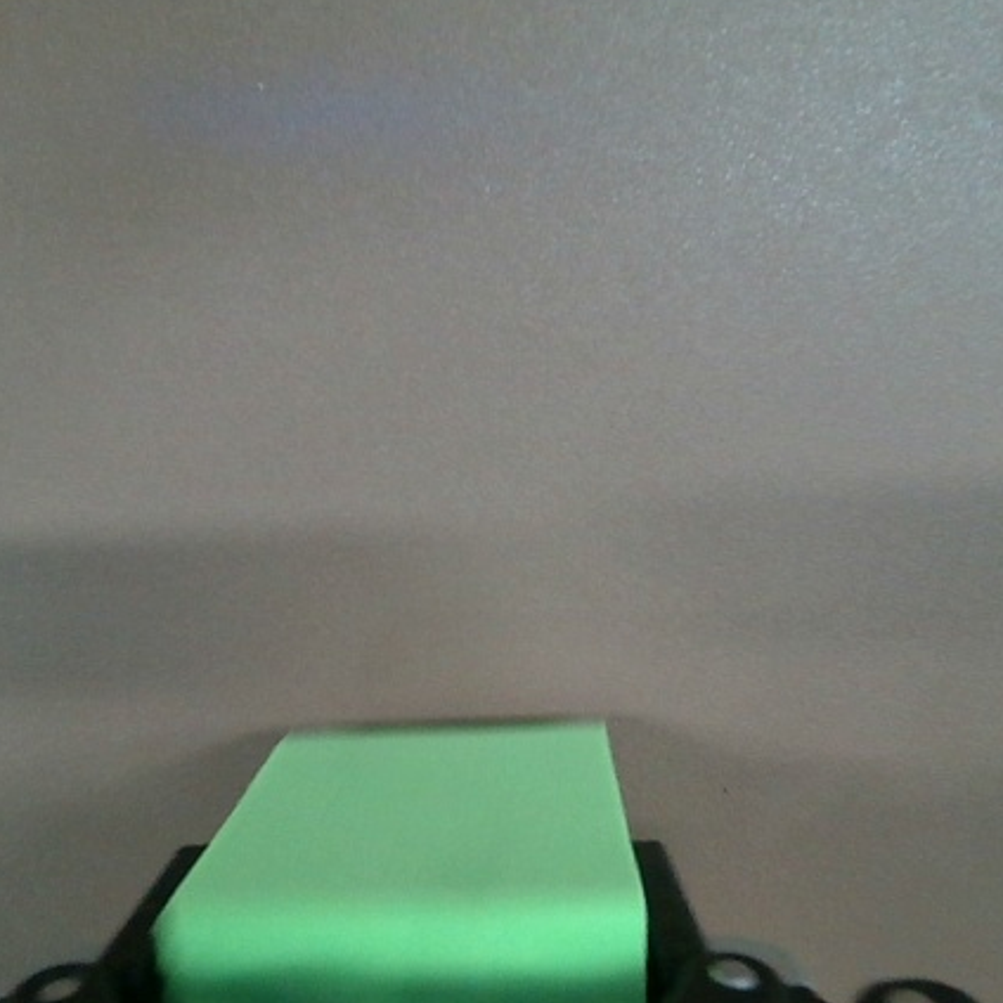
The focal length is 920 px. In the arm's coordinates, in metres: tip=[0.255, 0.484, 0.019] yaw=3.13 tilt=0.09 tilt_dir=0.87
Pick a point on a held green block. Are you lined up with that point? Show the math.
Held green block: pixel (396, 878)
Where the gripper would land: (423, 874)
Error right in the picture: about 0.002 m
Error up in the picture: about 0.023 m
Picture right, in the arm's axes = (cos(yaw), sin(yaw)) = (cos(3.13), sin(3.13)) = (-1.000, 0.012)
Picture up, in the arm's axes = (-sin(yaw), cos(yaw)) = (-0.012, -1.000)
Move = error right * picture right + error up * picture up = 0.002 * (-1.000, 0.012) + 0.023 * (-0.012, -1.000) = (-0.002, -0.023) m
Target = tip + move = (0.255, 0.484) + (-0.002, -0.023) = (0.253, 0.461) m
Distance to move = sqrt((-0.002)^2 + (-0.023)^2) = 0.023 m
Lined up (within 0.02 m)? 0.023 >= 0.02, so no
